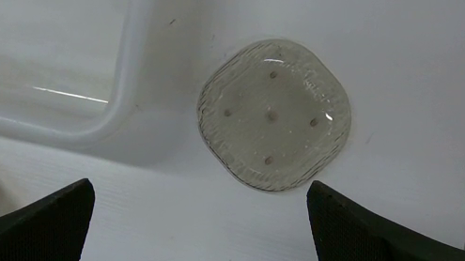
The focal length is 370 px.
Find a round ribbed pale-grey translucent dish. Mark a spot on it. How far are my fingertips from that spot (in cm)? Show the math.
Where the fingertips would meet: at (199, 187), depth ≈ 14.9 cm
Round ribbed pale-grey translucent dish: at (275, 115), depth ≈ 38.6 cm
Ahead = object depth − fingertip depth = 38.6 − 14.9 = 23.7 cm
Right of the fingertips ≈ 7.0 cm
Down from the fingertips ≈ -4.5 cm
Distance = √(ahead² + right² + down²) = √(23.7² + 7.0² + (-4.5)²) = 25.1 cm
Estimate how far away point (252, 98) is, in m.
0.387
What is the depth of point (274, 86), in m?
0.388
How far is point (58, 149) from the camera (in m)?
0.382
